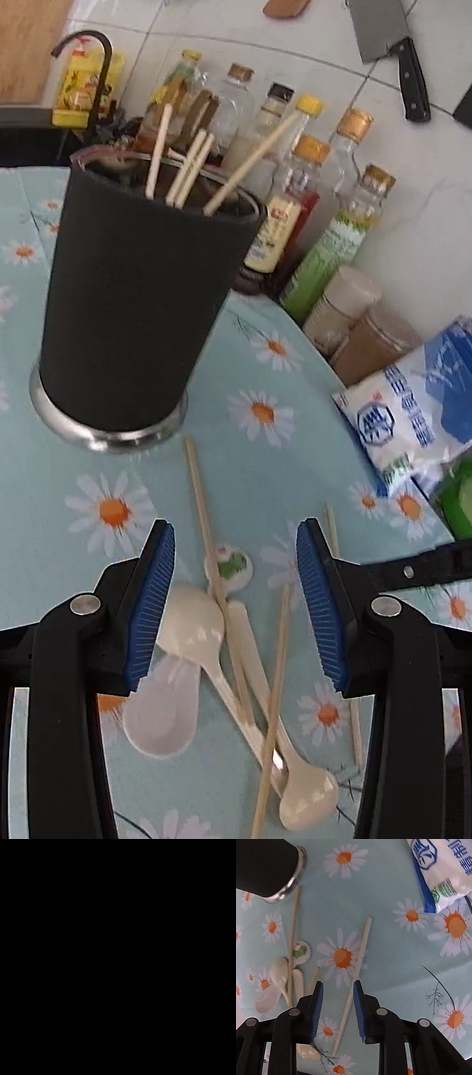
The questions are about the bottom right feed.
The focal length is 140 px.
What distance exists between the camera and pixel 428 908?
0.432 ft

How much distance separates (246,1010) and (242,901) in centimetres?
26.2

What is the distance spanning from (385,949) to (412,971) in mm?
38

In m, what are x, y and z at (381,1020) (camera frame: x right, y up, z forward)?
(0.016, -0.036, 0.074)

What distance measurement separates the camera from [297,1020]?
0.231 feet

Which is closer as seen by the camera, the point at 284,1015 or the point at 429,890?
the point at 284,1015

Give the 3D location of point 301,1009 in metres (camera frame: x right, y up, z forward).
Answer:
(-0.032, -0.034, 0.082)

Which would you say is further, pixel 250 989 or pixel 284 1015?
pixel 250 989

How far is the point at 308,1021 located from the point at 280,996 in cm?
16.0

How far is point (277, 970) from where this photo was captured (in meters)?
0.19

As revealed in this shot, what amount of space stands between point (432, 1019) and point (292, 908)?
0.24 m

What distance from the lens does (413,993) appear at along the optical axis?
0.14 metres

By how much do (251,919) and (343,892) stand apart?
0.20m

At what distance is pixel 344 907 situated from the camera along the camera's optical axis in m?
0.16

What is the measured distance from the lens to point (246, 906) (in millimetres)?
233

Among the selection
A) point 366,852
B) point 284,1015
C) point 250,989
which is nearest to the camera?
point 284,1015

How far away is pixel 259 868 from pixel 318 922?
0.11 meters

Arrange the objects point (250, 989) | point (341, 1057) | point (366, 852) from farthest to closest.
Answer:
point (250, 989) → point (341, 1057) → point (366, 852)

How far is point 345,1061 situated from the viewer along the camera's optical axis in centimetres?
16.9

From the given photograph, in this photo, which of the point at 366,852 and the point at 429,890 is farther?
the point at 366,852

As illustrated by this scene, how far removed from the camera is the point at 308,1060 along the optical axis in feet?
0.63

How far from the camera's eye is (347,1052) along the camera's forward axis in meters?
0.17

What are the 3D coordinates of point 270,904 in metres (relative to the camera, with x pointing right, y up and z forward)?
(-0.142, 0.090, 0.205)
